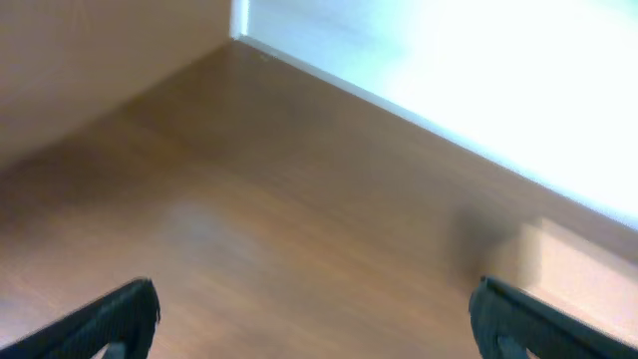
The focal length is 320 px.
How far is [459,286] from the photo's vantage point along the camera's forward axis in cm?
53.0

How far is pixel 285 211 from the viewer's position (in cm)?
53.7

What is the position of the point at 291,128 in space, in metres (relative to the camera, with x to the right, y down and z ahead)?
(-0.059, -0.110, 0.685)

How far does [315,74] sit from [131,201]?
1.785 ft

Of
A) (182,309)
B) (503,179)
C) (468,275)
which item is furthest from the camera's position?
(503,179)

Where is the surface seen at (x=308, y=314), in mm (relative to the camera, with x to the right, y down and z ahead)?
(-15, 181, 435)

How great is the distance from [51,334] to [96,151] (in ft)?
1.821

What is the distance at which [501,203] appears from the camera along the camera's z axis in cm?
70.2

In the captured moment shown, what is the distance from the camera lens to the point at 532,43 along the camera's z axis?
0.614 m

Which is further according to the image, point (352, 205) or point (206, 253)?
point (352, 205)

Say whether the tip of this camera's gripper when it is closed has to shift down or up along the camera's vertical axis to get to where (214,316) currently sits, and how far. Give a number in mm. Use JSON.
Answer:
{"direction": "down", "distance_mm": 137}

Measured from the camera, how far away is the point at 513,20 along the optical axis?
1.983 feet

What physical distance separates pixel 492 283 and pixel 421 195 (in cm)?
58.6

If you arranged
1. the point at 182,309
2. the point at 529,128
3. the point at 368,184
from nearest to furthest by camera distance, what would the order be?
the point at 182,309 < the point at 368,184 < the point at 529,128

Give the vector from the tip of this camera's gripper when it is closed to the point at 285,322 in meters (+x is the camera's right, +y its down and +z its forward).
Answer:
(-0.043, 0.152, 0.326)

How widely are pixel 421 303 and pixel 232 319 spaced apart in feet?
0.909

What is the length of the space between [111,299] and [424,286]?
1.656 ft

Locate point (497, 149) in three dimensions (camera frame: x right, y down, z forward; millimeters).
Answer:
(425, -74, 767)

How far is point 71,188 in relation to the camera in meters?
0.464

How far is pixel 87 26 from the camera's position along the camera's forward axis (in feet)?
1.586

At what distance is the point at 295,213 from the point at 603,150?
2.196ft

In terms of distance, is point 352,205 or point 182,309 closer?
point 182,309

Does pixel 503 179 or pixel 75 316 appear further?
pixel 503 179

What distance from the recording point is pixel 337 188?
1.978 ft

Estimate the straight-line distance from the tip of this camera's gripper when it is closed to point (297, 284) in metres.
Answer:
0.382

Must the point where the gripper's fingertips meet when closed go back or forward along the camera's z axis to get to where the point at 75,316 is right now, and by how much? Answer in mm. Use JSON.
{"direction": "back", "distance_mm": 26}

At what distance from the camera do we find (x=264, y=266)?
0.464 metres
